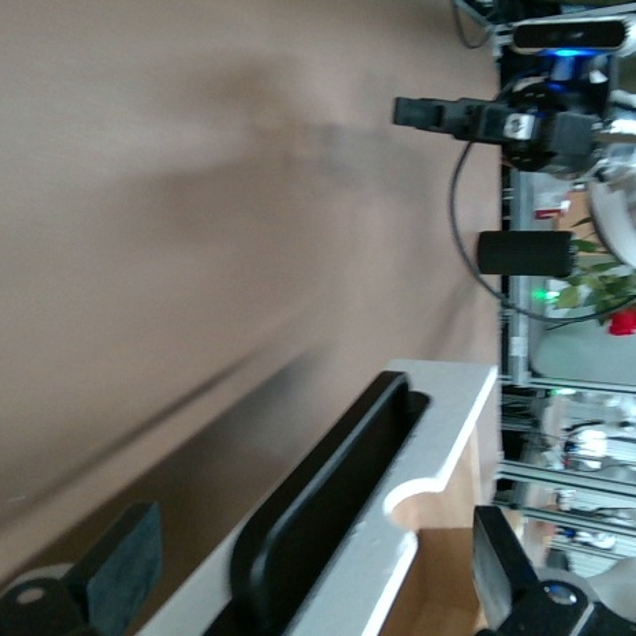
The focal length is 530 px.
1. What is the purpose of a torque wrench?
A torque wrench is used to tighten a fastener to a specified torque.
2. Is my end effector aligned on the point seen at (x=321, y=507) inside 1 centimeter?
No
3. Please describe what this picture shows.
The picture, which appears rotated sideways, shows a brown surface with a white and wooden box-like object holding a black piece near the gripper's fingers, while robotic equipment, a black cylinder, a plant and metal framing appear along the right side.
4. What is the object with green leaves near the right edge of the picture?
It is a plant, which may be real or artificial.
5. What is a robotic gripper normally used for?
A robotic gripper is normally used for grasping, holding and moving objects.
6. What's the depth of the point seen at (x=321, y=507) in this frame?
21.9 centimeters
